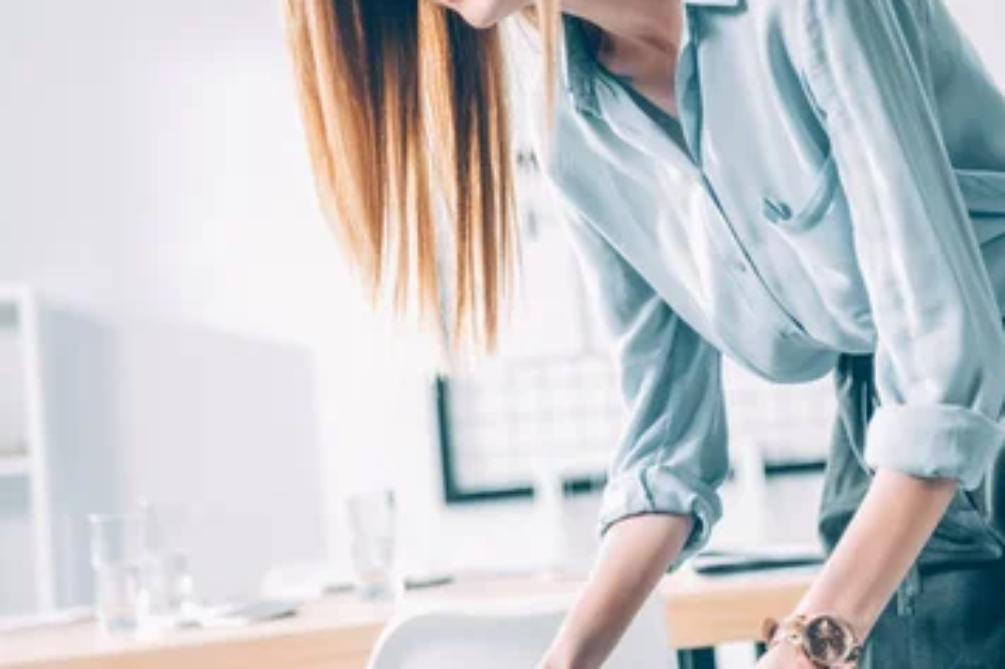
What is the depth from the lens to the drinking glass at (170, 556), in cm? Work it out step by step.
Opposite edges: (164, 502), (168, 625)
Physical size across the line of sight ~ 19.3 cm
Size in pixels = sqrt((168 - 164)**2 + (625 - 502)**2) = 123 px
Focal length ~ 2070 px
Distance = focal length * physical size / size in pixels = 2070 * 19.3 / 123 = 324.8 cm
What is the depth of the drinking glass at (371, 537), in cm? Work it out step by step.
Opposite edges: (370, 490), (379, 599)
Physical size across the line of sight ~ 18.0 cm
Size in pixels = sqrt((379 - 370)**2 + (599 - 490)**2) = 109 px
Distance = focal length * physical size / size in pixels = 2070 * 18.0 / 109 = 341.8 cm
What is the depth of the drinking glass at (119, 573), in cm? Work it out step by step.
Opposite edges: (114, 513), (119, 633)
Physical size across the line of sight ~ 18.5 cm
Size in pixels = sqrt((119 - 114)**2 + (633 - 513)**2) = 120 px
Distance = focal length * physical size / size in pixels = 2070 * 18.5 / 120 = 319.1 cm
